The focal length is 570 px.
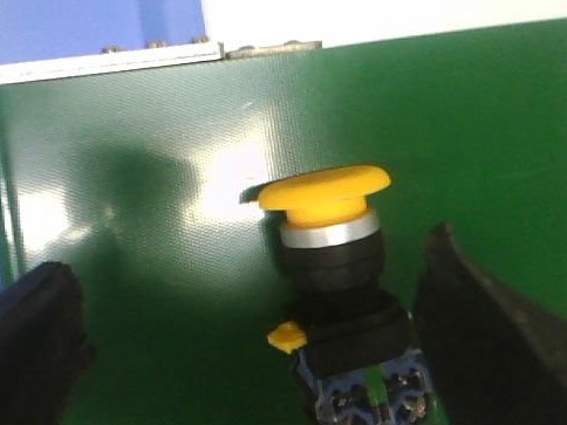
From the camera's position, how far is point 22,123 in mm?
170

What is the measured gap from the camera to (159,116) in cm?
17.9

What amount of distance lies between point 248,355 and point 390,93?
99 mm

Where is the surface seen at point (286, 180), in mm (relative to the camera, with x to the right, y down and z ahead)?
(1, -10, 183)

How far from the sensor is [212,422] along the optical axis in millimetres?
186

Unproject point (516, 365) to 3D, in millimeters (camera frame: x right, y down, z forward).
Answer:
(32, 21, 84)

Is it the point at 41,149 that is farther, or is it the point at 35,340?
the point at 41,149

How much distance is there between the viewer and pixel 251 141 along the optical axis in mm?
186

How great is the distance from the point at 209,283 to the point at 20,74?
8.7 centimetres

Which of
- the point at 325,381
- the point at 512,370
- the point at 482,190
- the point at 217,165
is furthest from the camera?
the point at 482,190

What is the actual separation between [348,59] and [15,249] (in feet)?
0.402

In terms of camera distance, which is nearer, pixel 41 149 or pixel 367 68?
pixel 41 149

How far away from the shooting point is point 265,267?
0.189 m

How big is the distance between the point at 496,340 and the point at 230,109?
0.119 meters

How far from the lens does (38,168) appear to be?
0.171 m

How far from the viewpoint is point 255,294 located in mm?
188

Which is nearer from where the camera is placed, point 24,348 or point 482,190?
point 24,348

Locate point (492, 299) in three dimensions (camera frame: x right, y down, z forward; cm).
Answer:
(3.1, 1.3, 9.0)

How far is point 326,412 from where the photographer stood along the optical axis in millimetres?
164

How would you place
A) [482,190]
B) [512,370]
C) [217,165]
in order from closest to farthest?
[512,370] → [217,165] → [482,190]

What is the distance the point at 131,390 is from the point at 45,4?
15.9 cm

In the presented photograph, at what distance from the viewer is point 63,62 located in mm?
171

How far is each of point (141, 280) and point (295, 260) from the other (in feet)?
0.160
